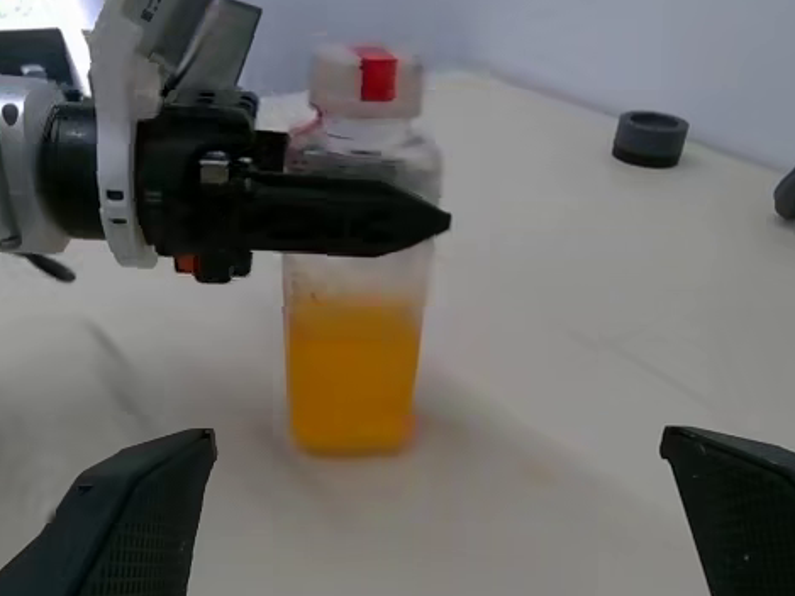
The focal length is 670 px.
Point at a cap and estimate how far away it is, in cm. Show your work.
Pixel: (365, 82)
Edges: (311, 81), (422, 81)
Size in pixels = 422 − 311 = 111 px
True size ≈ 3.8 cm
Distance = focal length × true size ÷ size in pixels = 670 × 3.8 ÷ 111 = 22.9 cm
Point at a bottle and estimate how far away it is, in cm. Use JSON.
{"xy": [353, 310], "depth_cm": 25.6}
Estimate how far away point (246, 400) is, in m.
0.33
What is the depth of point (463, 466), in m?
0.30
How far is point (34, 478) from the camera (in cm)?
28.5
